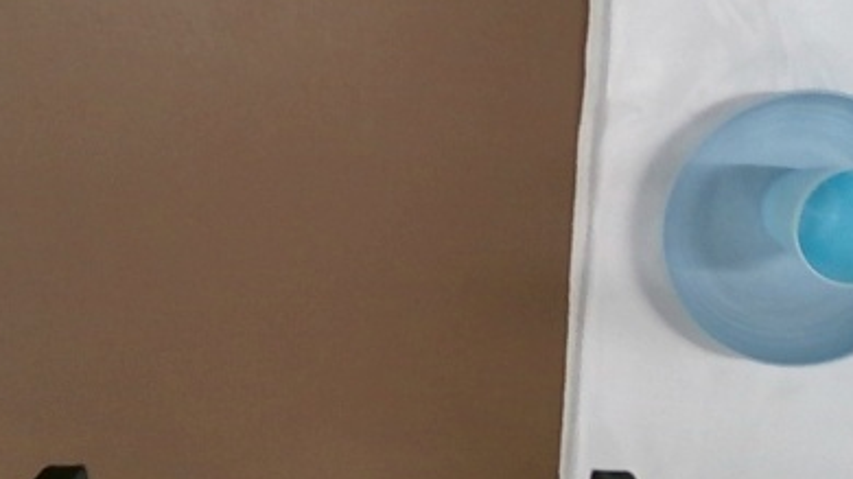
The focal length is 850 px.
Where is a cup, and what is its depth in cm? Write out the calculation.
Pixel: (849, 222)
Edge pixels: (840, 169), (840, 283)
Apparent span = 283 - 169 = 114 px
Real span: about 7.7 cm
Depth = focal length * real span / apparent span = 850 * 7.7 / 114 = 57.4 cm
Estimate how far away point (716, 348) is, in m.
0.626
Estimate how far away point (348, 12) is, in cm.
60.8
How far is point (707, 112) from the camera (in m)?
0.602
